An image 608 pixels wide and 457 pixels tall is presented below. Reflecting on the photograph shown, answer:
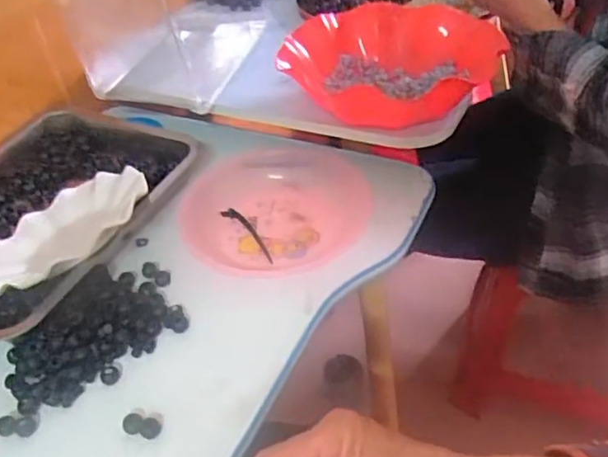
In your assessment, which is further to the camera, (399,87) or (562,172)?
(562,172)

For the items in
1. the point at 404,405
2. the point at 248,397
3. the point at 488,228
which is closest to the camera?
the point at 248,397

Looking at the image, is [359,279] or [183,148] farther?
[183,148]

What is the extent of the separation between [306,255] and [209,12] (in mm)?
487

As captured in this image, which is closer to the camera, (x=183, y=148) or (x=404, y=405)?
(x=183, y=148)

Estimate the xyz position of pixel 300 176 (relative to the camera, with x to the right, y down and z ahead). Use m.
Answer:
(-0.004, -0.058, 0.680)

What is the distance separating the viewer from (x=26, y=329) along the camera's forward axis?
0.52 meters

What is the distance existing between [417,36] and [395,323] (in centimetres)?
60.9

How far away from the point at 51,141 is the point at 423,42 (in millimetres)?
466

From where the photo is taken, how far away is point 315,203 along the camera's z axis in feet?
2.13

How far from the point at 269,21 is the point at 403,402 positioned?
0.77 m

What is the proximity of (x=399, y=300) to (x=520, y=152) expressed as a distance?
17.75 inches

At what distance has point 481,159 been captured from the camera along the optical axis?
80.3 centimetres

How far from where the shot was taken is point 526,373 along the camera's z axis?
1069 millimetres

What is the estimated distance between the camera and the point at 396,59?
72.0 cm

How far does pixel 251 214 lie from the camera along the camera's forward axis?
2.153 feet

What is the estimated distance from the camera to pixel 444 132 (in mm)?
621

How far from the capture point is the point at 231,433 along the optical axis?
485mm

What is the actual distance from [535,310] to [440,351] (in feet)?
0.75

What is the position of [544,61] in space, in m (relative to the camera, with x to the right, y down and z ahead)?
(0.272, -0.189, 0.700)

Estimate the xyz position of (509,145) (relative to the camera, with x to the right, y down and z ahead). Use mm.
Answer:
(261, -105, 788)

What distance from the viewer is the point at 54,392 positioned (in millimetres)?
506

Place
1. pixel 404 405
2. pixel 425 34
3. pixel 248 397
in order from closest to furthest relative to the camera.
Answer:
1. pixel 248 397
2. pixel 425 34
3. pixel 404 405
